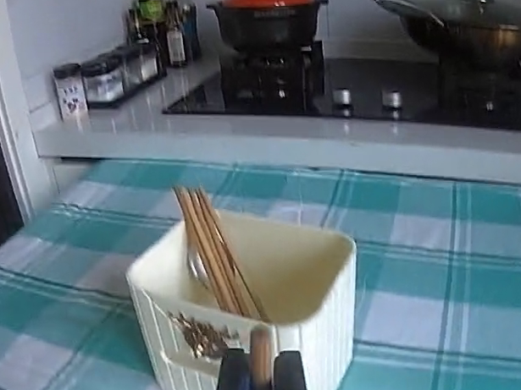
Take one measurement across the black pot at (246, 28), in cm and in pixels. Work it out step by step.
Real size ~ 19.8 cm
Edges: (219, 28), (317, 24)
Size in the image = sqrt((317 - 219)**2 + (28 - 24)**2) = 98 px
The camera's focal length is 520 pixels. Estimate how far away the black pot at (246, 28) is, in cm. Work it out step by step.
Distance = focal length * real size / size in the image = 520 * 19.8 / 98 = 105.1 cm
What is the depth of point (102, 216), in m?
0.75
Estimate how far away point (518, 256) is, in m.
0.58
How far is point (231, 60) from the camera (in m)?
1.06
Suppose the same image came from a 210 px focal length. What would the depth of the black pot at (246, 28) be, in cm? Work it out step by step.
Distance = focal length * real size / size in the image = 210 * 19.8 / 98 = 42.4 cm
